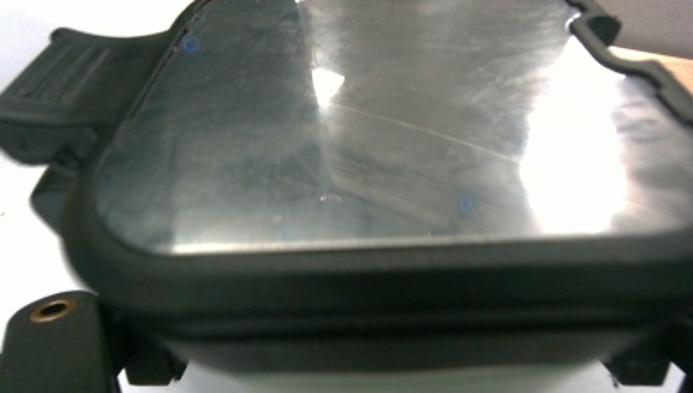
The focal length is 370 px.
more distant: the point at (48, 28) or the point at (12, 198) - The point at (48, 28)
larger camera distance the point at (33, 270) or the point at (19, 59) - The point at (19, 59)
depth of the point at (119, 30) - 26.2 cm
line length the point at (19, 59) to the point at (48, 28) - 4.2 cm
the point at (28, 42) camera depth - 25.6 cm
